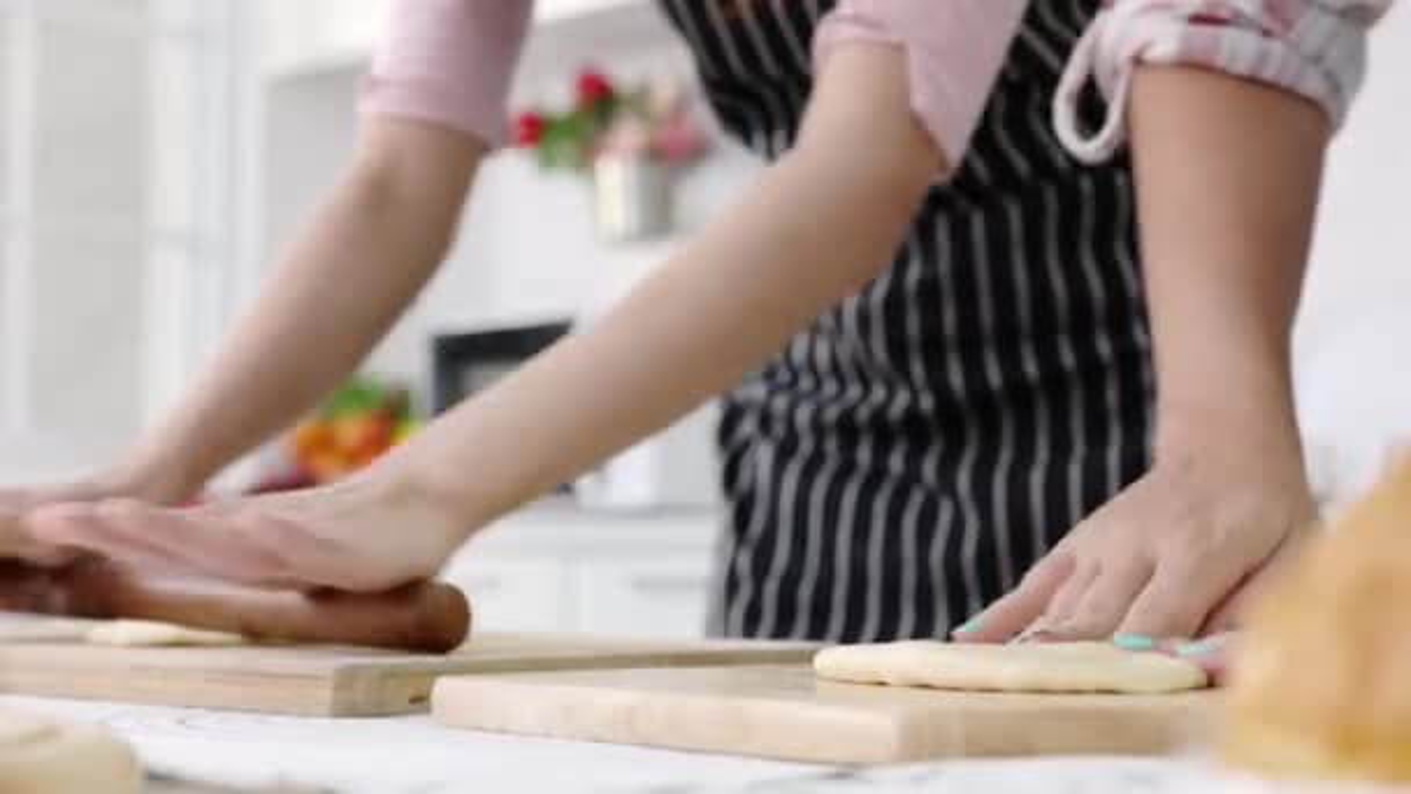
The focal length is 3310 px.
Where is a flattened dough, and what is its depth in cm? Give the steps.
Location: (1008, 669)
Edges: (813, 660), (1203, 674)
Apparent size = sqrt((1203 - 813)**2 + (674 - 660)**2) = 390 px
Real size ~ 15.5 cm
Depth = focal length * real size / apparent size = 3310 * 15.5 / 390 = 131.6 cm
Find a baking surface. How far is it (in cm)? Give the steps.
Location: (815, 713)
Edges: (432, 699), (1212, 727)
Apparent size = sqrt((1212 - 432)**2 + (727 - 699)**2) = 781 px
Real size ~ 29.0 cm
Depth = focal length * real size / apparent size = 3310 * 29.0 / 781 = 122.9 cm
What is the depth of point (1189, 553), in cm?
153.1
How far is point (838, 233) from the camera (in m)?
1.71
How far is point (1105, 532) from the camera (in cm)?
156.1
